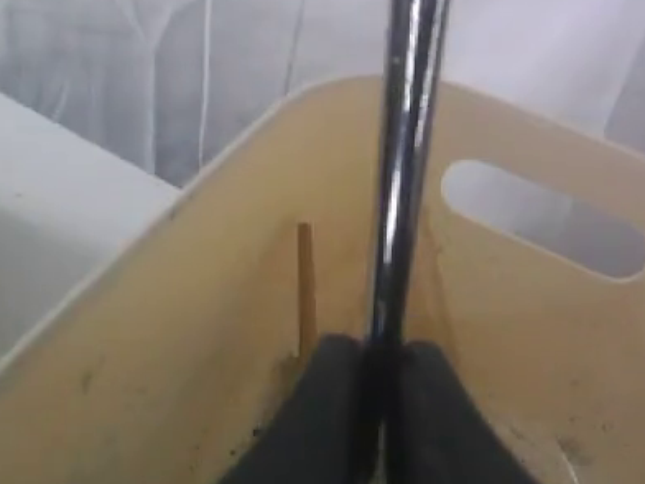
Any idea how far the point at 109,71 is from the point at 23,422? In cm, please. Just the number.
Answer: 36.9
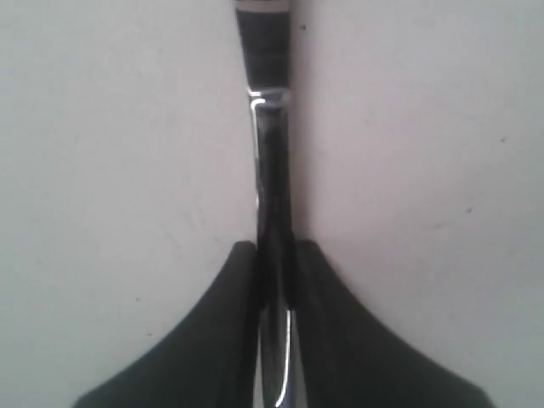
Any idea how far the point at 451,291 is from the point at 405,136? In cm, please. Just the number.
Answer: 4.9
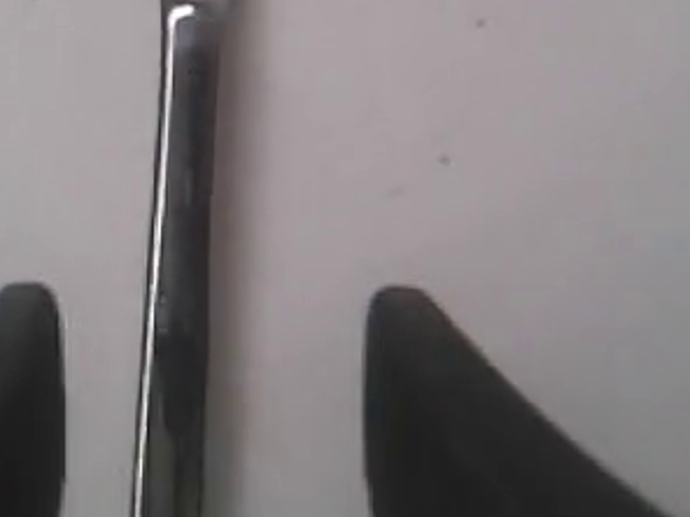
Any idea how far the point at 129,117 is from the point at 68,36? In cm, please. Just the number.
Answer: 1.7
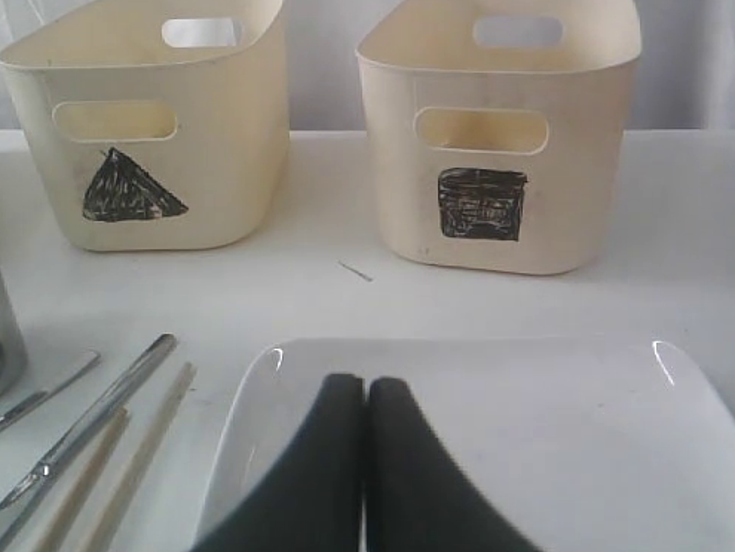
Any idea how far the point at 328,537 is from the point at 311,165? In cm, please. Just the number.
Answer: 64.5
